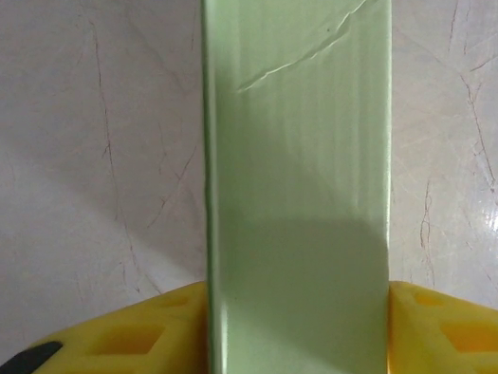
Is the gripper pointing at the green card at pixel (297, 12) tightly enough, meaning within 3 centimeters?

nope

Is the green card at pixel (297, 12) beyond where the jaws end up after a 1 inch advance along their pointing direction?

nope

